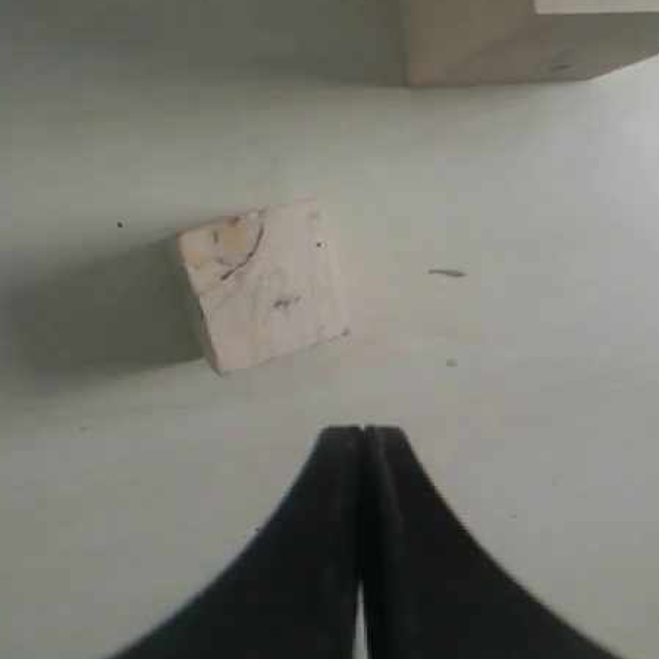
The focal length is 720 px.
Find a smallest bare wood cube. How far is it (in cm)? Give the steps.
Pixel: (264, 292)
Edges: (191, 306), (334, 266)
Apparent size = sqrt((334 - 191)^2 + (306 - 266)^2) = 148 px
Actual size: about 4.0 cm
Depth = focal length * actual size / apparent size = 720 * 4.0 / 148 = 19.5 cm
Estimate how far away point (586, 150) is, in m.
0.274
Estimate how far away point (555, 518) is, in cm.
27.3
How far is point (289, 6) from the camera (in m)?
0.234
